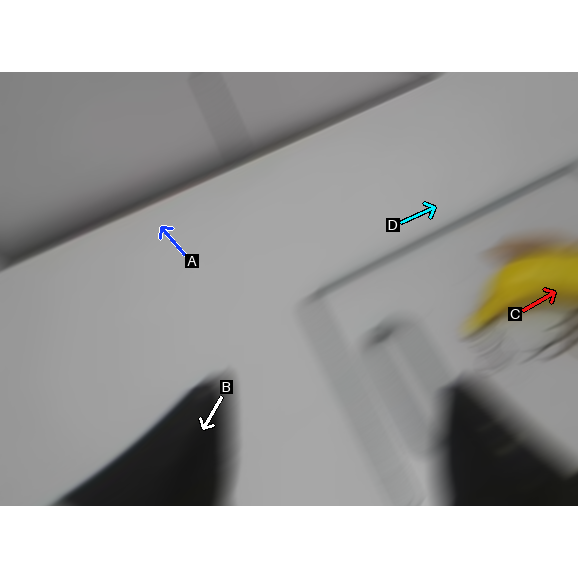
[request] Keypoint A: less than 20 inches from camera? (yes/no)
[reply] No
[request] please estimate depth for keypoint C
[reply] 16.8 inches
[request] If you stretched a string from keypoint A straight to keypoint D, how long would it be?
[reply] 10.9 inches
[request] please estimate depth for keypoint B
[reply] 3.9 inches
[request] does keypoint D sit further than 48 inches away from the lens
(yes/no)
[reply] No
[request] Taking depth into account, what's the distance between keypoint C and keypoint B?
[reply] 15.4 inches
